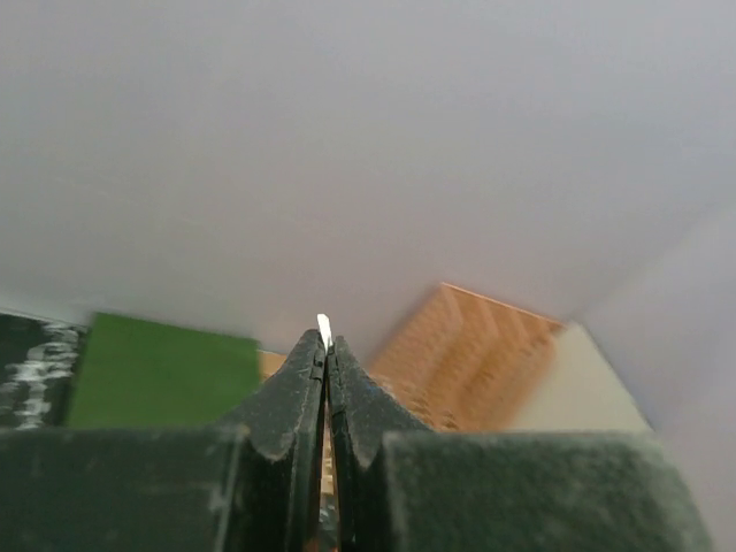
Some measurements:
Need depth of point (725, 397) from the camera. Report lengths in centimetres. The camera is 78.6 centimetres from point (725, 397).
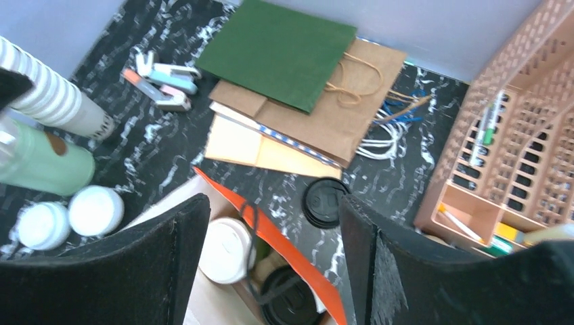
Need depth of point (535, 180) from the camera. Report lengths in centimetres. The camera is 50.1 centimetres from point (535, 180).
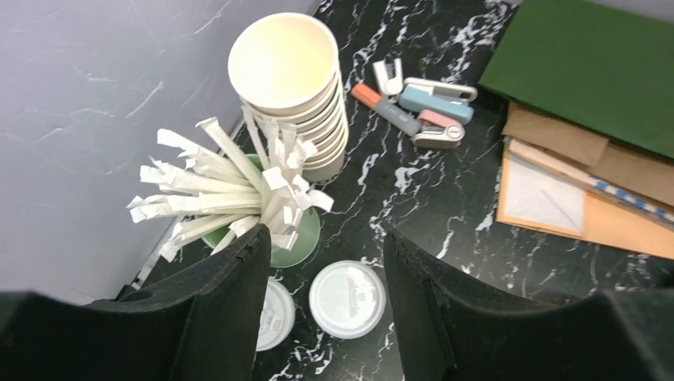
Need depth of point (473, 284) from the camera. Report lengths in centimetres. The camera is 8.6 centimetres from point (473, 284).
